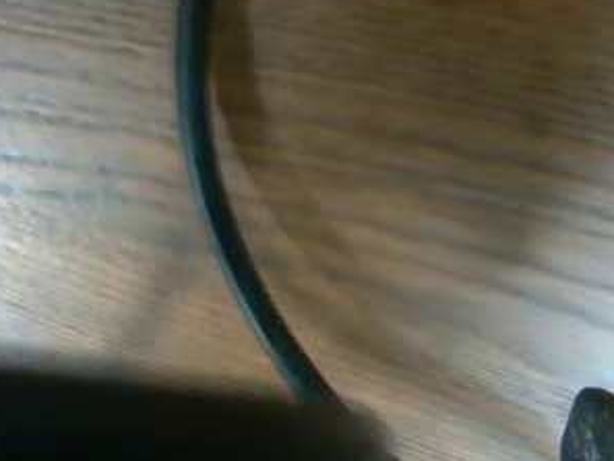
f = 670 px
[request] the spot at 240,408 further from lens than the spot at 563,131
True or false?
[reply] true
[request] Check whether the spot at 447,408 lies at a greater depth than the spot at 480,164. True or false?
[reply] true
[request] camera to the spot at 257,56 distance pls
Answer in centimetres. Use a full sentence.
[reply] Looking through the camera, the spot at 257,56 is about 11.1 cm away.
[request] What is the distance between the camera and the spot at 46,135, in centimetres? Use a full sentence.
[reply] The distance between the lens and the spot at 46,135 is 12.7 cm.
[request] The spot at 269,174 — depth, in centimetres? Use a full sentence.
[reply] Relative to the camera, the spot at 269,174 sits at a depth of 12.0 cm.
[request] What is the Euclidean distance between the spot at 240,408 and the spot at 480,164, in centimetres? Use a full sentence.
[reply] The straight-line distance between the spot at 240,408 and the spot at 480,164 is 7.2 cm.
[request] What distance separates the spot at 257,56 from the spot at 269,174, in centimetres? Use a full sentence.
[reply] As the crow flies, the spot at 257,56 to the spot at 269,174 is 2.1 cm.
